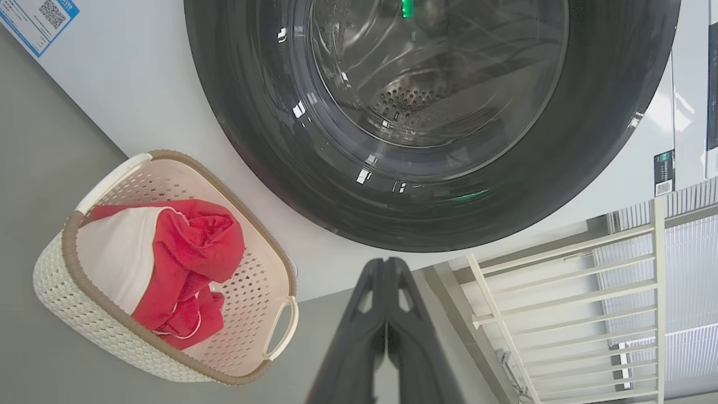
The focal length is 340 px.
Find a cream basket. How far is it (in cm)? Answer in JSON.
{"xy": [161, 175], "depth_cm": 44.6}
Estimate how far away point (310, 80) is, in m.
0.420
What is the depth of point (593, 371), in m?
2.311
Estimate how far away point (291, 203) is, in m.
0.461
